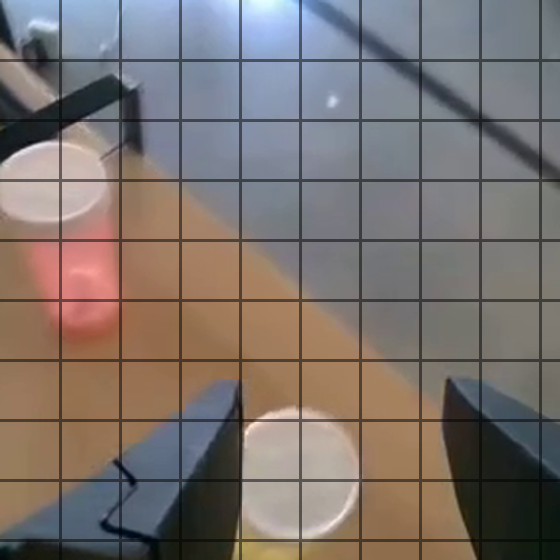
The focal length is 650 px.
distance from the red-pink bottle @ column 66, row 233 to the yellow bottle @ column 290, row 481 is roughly 8cm
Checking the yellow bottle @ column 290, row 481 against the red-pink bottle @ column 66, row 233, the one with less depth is the yellow bottle.
